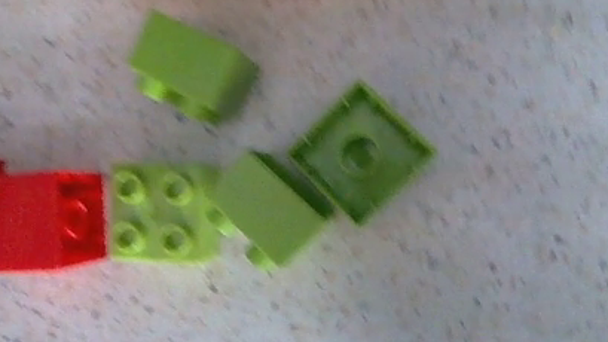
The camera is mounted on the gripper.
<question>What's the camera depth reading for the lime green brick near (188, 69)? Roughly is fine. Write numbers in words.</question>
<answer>seventeen centimetres</answer>
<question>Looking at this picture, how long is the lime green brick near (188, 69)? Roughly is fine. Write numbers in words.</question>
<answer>four centimetres</answer>
